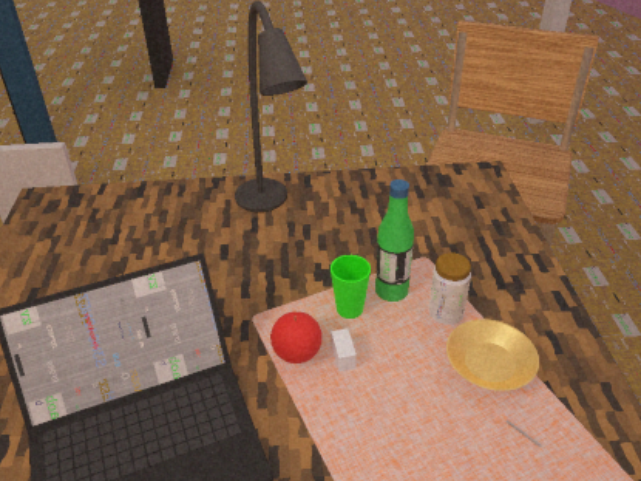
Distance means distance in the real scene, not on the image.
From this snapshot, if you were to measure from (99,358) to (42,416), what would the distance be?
0.112 m

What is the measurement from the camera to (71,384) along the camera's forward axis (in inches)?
36.16

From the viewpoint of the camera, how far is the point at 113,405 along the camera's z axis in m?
0.943

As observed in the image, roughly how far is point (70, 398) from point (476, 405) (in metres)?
0.598

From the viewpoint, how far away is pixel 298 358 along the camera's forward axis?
38.31 inches

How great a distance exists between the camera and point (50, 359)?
90.4 cm

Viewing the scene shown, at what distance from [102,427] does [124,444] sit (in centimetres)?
4.7

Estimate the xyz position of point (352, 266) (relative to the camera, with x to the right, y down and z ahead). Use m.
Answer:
(0.055, 0.045, 1.074)

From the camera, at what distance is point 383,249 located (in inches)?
41.18

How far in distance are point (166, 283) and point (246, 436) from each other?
25.2 centimetres

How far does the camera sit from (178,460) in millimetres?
875

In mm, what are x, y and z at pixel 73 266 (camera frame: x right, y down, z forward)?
(-476, 50, 1198)

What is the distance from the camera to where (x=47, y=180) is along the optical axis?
7.564ft

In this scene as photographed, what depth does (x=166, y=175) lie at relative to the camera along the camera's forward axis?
283.1 cm

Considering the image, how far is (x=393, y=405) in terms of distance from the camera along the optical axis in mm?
949

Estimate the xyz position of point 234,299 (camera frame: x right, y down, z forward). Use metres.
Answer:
(-0.156, 0.105, 1.126)
